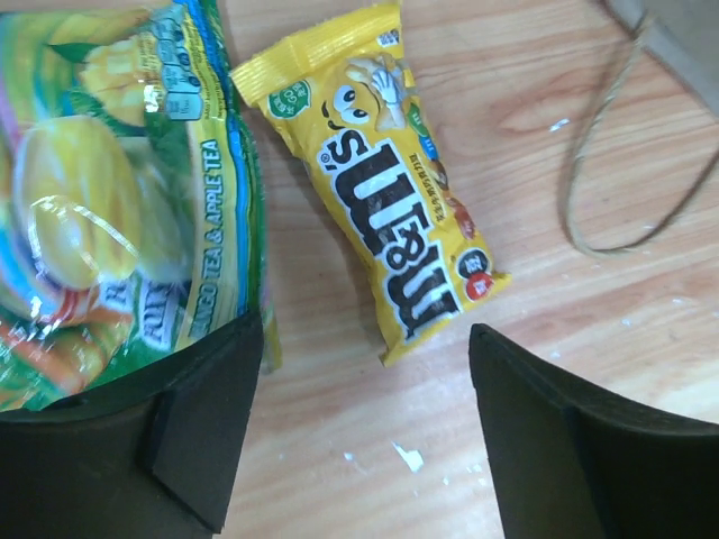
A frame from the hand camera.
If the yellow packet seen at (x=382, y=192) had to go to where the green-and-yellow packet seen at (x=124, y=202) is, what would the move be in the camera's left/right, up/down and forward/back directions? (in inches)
3.1 left, 0.2 down, 0.8 back
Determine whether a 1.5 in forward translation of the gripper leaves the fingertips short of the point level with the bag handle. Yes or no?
Yes
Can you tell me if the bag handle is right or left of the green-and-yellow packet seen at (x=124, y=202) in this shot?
right
